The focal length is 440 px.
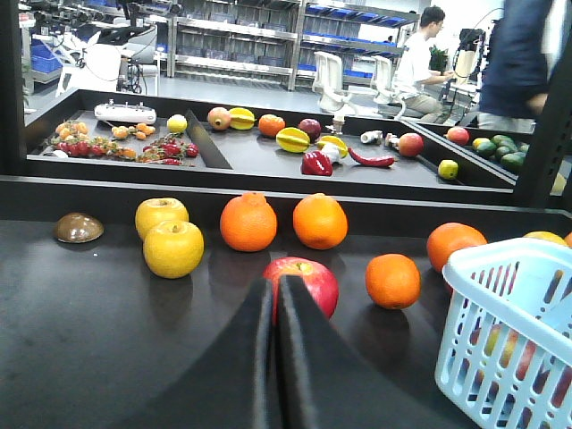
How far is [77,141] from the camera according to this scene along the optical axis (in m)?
1.051

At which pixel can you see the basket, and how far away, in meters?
[500, 269], 0.518 meters

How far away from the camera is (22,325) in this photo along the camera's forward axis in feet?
1.617

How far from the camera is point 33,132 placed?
3.322 feet

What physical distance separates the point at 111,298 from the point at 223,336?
1.735 feet

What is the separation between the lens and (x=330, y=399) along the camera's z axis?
65 millimetres

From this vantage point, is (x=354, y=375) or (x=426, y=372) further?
(x=426, y=372)

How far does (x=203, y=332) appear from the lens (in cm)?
52.8

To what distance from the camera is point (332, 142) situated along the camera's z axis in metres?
1.292

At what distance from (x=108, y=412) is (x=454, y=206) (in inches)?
27.86

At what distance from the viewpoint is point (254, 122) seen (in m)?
1.547

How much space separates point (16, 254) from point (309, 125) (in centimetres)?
99.4

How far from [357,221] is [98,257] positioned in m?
0.458

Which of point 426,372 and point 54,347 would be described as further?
point 426,372

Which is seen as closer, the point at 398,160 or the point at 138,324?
the point at 138,324

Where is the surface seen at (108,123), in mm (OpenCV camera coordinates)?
(-494, -206, 1297)

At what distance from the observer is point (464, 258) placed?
1.535 ft

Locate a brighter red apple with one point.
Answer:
(313, 280)

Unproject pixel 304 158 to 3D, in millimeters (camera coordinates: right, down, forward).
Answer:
(67, -89, 1103)
